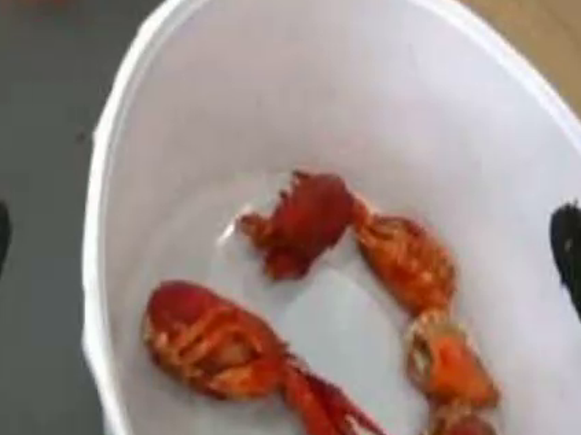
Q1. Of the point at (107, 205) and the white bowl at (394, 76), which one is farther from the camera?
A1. The white bowl at (394, 76).

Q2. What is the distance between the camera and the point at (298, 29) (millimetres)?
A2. About 292 mm.

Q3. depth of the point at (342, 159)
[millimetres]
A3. About 337 mm.

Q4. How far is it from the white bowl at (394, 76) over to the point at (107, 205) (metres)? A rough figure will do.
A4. About 0.16 m.

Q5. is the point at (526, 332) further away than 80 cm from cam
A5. No.

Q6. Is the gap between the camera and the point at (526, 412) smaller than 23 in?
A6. Yes.

